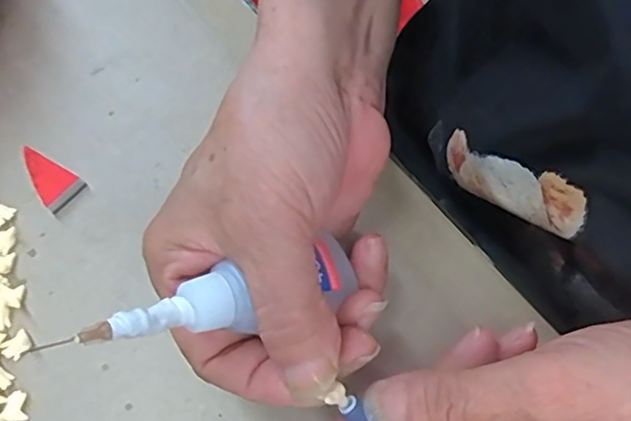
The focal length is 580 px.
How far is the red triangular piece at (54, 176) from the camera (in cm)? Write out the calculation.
Endpoints: (22, 148), (72, 198)
True size ≈ 3.2 cm
Apparent size = √((72 − 22)² + (198 − 148)²) = 71 px
Depth = focal length × true size ÷ apparent size = 580 × 3.2 ÷ 71 = 26.1 cm
